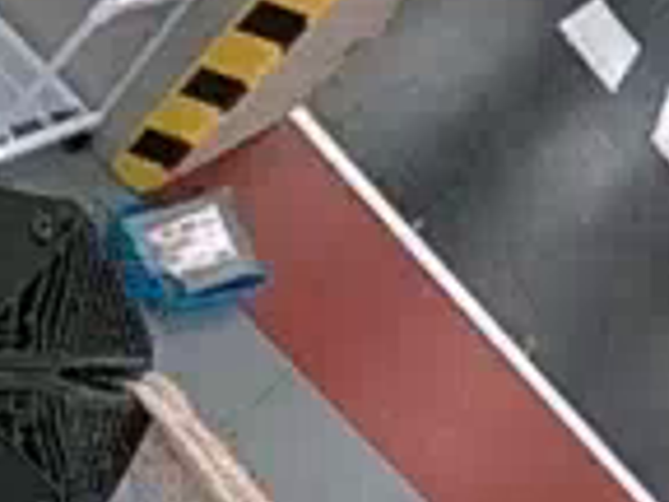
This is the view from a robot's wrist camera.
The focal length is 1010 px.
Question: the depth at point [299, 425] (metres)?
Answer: I'd say 2.175m.

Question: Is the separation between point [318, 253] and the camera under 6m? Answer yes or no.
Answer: yes

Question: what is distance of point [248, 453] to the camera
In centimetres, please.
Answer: Looks like 202.0cm.

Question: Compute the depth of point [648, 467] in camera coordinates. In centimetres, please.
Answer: That's 326.3cm.

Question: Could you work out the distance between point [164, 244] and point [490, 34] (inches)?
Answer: Roughly 144.7in.

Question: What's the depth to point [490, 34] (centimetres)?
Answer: I'd estimate 540.6cm.

